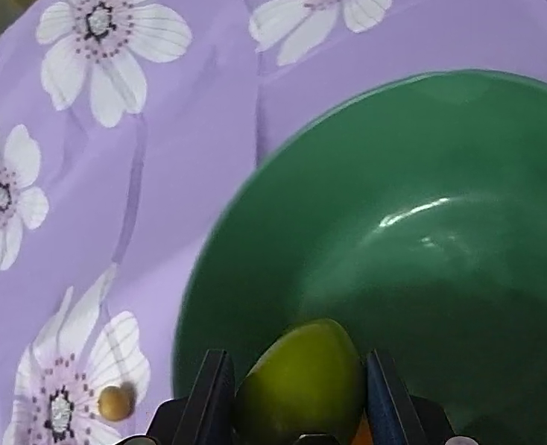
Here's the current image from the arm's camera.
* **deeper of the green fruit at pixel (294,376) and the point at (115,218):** The point at (115,218)
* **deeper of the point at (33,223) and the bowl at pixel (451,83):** The point at (33,223)
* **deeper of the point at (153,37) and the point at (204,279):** The point at (153,37)
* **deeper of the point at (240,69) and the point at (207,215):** The point at (240,69)
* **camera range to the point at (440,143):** 21.1 centimetres
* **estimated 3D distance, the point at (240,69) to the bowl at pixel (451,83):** 32.9 centimetres
